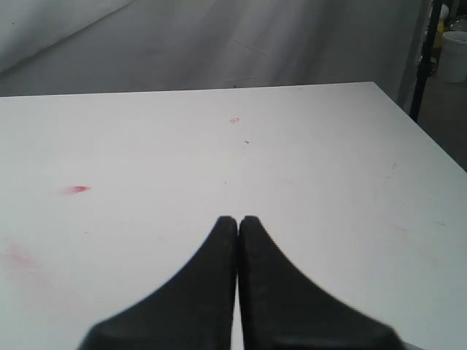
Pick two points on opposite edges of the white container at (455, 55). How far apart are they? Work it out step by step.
True size ~ 35.6 cm
Opposite edges: (452, 31), (452, 82)
Size in the image = 82 - 31 = 51 px
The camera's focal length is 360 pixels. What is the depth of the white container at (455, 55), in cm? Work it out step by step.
Depth = focal length * true size / size in the image = 360 * 35.6 / 51 = 251.3 cm
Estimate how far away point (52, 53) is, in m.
0.887
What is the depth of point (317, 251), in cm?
34.5
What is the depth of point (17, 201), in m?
0.412
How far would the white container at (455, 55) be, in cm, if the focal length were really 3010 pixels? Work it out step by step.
Depth = focal length * true size / size in the image = 3010 * 35.6 / 51 = 2101.1 cm
